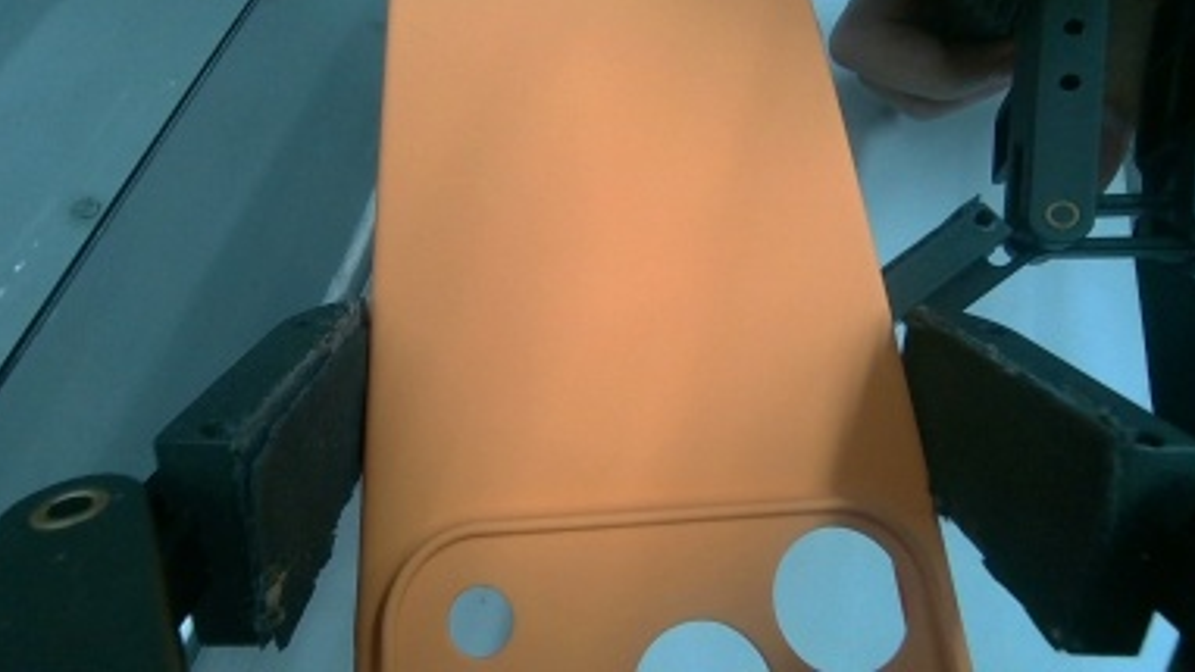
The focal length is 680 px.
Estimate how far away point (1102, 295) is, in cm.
21.2
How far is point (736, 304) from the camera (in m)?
0.088
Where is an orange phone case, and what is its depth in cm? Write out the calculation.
Position in the image: (642, 407)
Edge pixels: (373, 296), (883, 296)
Size in pixels = 883 - 373 = 510 px
Actual size ~ 6.7 cm
Distance from the camera = focal length * actual size / size in pixels = 680 * 6.7 / 510 = 8.9 cm
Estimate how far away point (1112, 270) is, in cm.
21.7
